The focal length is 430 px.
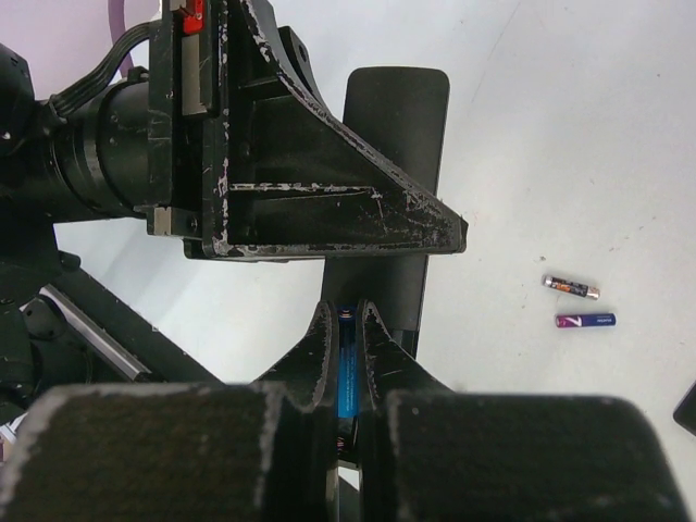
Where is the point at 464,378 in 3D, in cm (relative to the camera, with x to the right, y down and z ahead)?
(9.0, 9.2, 34.0)

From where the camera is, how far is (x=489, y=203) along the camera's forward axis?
37.9 cm

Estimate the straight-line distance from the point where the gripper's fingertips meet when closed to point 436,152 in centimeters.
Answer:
7.1

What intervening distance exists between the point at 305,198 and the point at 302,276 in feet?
0.810

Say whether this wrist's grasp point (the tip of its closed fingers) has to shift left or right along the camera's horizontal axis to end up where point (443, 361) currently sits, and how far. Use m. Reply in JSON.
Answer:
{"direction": "right", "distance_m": 0.075}

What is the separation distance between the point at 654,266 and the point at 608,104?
156 mm

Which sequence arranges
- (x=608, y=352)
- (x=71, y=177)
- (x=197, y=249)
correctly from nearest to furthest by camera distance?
(x=197, y=249) → (x=71, y=177) → (x=608, y=352)

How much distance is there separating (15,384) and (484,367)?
38.0 cm

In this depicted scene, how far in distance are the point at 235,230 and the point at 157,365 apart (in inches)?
12.01

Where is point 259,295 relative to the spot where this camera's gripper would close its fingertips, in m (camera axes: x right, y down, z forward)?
(-0.086, 0.012, 0.247)

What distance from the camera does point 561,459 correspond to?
31mm

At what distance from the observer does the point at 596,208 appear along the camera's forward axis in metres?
0.359

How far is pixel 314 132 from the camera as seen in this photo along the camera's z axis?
0.150m

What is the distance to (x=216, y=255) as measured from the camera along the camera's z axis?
14.9 centimetres

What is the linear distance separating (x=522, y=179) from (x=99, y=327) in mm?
429

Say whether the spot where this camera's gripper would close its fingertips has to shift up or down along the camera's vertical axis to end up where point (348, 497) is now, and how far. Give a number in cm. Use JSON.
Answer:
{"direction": "down", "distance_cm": 16.6}

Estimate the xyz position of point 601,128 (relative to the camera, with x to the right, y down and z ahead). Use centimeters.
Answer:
(22.5, -12.2, 38.0)

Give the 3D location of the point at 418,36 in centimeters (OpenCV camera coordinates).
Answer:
(7.0, -24.3, 45.1)

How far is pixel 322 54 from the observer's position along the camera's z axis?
18.51 inches

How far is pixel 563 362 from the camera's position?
1.081 feet

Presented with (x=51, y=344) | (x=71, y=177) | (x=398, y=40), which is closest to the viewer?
(x=71, y=177)

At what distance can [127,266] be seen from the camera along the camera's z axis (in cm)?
43.6

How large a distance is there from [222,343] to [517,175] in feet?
1.011

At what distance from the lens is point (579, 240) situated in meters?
0.354

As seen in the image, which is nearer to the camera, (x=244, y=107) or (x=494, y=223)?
(x=244, y=107)

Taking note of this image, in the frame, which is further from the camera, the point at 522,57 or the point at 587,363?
the point at 522,57

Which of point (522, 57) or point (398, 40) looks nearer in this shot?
point (522, 57)
